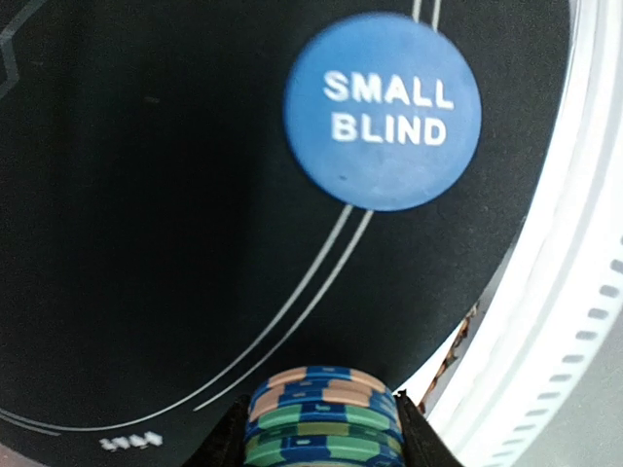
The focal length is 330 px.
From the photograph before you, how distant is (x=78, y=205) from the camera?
7.8cm

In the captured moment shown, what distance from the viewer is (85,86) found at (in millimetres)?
67

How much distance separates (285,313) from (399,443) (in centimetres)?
4.7

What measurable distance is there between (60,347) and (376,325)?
0.118 meters

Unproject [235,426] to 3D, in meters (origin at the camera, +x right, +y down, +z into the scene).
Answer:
(-0.021, 0.044, 0.068)

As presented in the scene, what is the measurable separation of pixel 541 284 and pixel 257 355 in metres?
0.099

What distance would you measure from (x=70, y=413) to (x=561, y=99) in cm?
22.7

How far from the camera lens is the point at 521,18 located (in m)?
0.065

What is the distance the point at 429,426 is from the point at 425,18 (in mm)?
101

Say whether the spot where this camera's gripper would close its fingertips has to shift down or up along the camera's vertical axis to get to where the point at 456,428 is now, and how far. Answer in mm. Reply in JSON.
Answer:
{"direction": "down", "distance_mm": 28}

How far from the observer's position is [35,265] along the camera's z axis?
0.083m

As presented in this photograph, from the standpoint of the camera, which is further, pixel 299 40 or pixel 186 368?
pixel 186 368

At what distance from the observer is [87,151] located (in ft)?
0.239

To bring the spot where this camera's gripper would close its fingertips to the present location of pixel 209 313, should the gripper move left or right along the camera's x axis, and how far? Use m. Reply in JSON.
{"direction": "left", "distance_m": 0.034}

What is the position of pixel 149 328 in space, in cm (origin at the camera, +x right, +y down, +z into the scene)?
(-5.5, 2.7, 9.2)

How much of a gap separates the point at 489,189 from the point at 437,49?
0.132ft

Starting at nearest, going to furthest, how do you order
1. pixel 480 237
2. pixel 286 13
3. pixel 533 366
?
pixel 286 13
pixel 480 237
pixel 533 366

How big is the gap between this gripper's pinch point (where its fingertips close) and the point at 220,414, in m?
0.042

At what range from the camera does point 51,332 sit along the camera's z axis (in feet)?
0.301

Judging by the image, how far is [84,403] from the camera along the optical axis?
0.105 metres

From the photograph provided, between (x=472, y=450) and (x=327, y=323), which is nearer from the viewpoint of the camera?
(x=327, y=323)

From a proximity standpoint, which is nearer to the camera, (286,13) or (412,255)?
(286,13)

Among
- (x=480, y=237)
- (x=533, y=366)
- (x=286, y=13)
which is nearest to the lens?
(x=286, y=13)

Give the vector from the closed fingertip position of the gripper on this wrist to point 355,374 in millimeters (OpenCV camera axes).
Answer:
(8, -17, -11)

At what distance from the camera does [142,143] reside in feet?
0.242

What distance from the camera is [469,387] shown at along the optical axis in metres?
0.110

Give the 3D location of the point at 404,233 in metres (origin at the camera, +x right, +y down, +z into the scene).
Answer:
(0.022, -0.003, 0.085)
